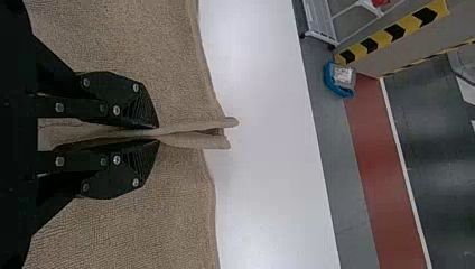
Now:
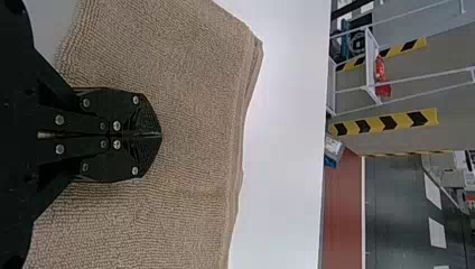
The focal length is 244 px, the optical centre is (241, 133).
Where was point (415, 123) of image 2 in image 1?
[424, 22]
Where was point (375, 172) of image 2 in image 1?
[399, 89]
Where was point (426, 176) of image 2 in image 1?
[459, 79]
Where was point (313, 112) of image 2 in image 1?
[279, 22]
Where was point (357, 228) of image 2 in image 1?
[392, 148]
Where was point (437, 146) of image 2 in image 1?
[459, 38]
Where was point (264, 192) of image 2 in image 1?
[245, 95]
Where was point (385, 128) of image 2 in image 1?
[394, 38]
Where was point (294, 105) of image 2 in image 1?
[256, 18]
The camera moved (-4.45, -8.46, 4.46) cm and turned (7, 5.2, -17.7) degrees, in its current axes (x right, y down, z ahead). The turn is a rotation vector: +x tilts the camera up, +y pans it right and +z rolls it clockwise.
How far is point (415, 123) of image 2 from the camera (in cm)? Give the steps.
Same point in image 1: (424, 22)
Lens distortion: small
Corrected for the turn = (424, 22) rotated by (-7, -5.2, 17.7) degrees = (405, 112)
Parallax in y = 112 - 123 = -11 px
Pixels from centre = 112 - 133 = -21 px
Depth = (focal length · move down - pixels from centre · move ahead) / parallax = (244 · (-8.46) - (-21) · 4.46) / (-11) = (-2064.24 - (-93.66)) / (-11) = -1970.58 / (-11) = 179.1 cm
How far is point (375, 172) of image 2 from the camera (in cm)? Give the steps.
Same point in image 1: (399, 89)
Lens distortion: small
Corrected for the turn = (399, 89) rotated by (-7, -5.2, 17.7) degrees = (370, 164)
Parallax in y = 164 - 172 = -8 px, too small to triangulate
Depth by eye ≈ 307.6 cm
